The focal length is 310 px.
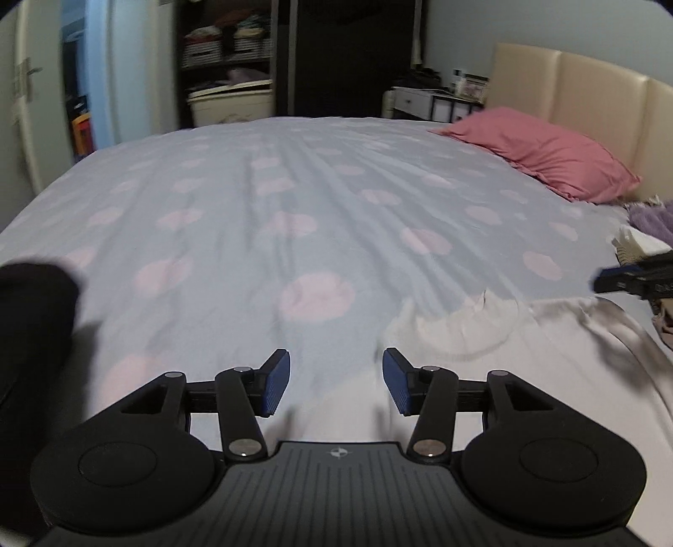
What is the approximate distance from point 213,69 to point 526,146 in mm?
1989

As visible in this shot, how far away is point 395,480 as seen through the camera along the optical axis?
51 mm

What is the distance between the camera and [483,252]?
0.389 meters

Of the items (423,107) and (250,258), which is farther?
(423,107)

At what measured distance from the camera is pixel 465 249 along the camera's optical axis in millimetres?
391

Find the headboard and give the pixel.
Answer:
[589,88]

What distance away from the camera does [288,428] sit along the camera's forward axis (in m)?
0.189

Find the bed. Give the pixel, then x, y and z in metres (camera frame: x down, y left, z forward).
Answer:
(294, 202), at (-0.120, 0.066, 0.465)

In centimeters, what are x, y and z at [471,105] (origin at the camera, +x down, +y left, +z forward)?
(-95.2, -72.3, 140.2)

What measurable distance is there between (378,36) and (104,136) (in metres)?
2.677

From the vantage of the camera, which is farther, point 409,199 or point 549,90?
point 549,90

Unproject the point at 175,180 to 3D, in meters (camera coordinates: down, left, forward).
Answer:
(-0.202, 0.324, 0.547)

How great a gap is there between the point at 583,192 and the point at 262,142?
0.898m

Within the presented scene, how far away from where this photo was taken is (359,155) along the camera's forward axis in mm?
707

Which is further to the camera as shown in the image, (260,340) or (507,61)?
(507,61)

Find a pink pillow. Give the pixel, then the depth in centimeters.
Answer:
[542, 152], 75.3 centimeters

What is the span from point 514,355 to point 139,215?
1.767 feet

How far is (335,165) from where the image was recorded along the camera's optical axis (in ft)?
2.060

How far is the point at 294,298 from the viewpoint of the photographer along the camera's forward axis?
0.293 meters

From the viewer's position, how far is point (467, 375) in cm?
23.0
